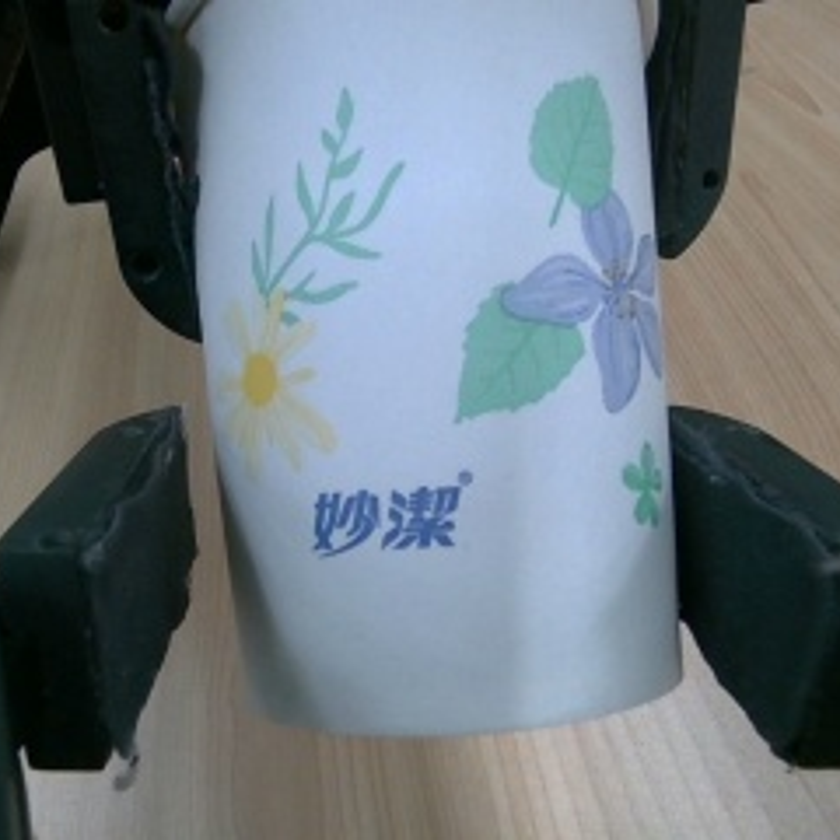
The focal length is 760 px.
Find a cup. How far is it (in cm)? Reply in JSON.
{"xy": [428, 267], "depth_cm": 7.6}
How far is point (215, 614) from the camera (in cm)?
22.5
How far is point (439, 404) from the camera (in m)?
0.076
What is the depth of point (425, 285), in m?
0.076
